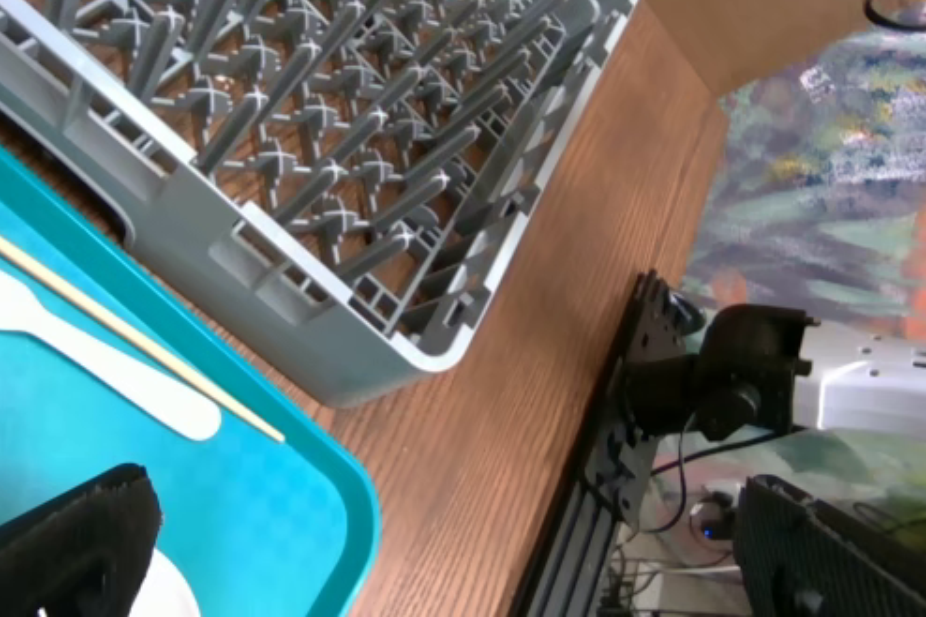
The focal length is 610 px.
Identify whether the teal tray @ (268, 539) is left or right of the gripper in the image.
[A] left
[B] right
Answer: [A] left
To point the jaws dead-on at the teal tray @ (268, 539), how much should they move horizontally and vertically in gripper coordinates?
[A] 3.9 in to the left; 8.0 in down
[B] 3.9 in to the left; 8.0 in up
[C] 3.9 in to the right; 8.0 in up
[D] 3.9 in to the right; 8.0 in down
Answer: [A] 3.9 in to the left; 8.0 in down
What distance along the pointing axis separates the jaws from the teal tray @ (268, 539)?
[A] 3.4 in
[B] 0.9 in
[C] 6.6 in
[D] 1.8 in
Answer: [C] 6.6 in
